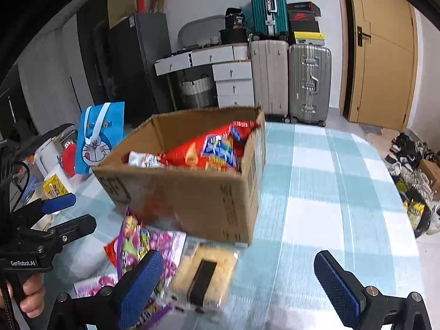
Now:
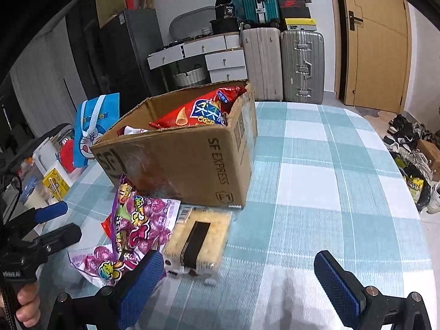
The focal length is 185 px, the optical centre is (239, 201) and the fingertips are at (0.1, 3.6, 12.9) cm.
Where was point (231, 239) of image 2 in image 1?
[236, 278]
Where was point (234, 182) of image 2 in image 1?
[243, 225]
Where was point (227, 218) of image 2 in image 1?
[233, 257]
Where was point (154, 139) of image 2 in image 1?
[162, 176]
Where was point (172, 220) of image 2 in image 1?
[178, 252]
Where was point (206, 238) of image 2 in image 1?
[212, 277]
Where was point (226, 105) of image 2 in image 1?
[238, 143]
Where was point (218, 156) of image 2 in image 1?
[229, 201]
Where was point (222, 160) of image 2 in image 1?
[232, 205]
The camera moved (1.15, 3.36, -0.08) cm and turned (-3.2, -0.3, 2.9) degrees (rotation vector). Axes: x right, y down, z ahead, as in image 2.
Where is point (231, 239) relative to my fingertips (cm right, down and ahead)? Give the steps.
In image 1: (236, 278)
Lens distortion: too large to triangulate
Estimated depth: about 20.7 cm
Right of the camera = (x - centre x) * depth / focal length = (231 - 239) * 20.7 / 185 = -0.9 cm
Down from the camera = (y - centre y) * depth / focal length = (239 - 201) * 20.7 / 185 = 4.3 cm
From the fingertips = (right, down, depth) - fingertips = (-0.9, 4.3, 20.7) - (0.1, 3.6, 12.9) = (-1.0, 0.7, 7.8) cm
Between the fingers? no
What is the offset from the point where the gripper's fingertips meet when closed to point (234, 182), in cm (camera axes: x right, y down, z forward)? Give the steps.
In image 1: (243, 225)
Lens distortion: small
With the camera's turn undone = (243, 225) rotated by (3.2, 0.3, -2.9) degrees = (245, 214)
Disparity in y = 214 - 182 = 32 px
Pixels from centre = 214 - 201 = 13 px
Depth = (focal length * move down - pixels from centre * move ahead) / disparity = (185 * 3.36 - 13 * (-0.08)) / 32 = (621.6 - (-1.04)) / 32 = 622.64 / 32 = 19.5 cm
Right of the camera = (x - centre x) * depth / focal length = (234 - 239) * 19.5 / 185 = -0.5 cm
Down from the camera = (y - centre y) * depth / focal length = (182 - 201) * 19.5 / 185 = -2.0 cm
From the fingertips = (right, down, depth) - fingertips = (-0.5, -2.0, 19.5) - (0.1, 3.6, 12.9) = (-0.6, -5.6, 6.6) cm
Between the fingers? no
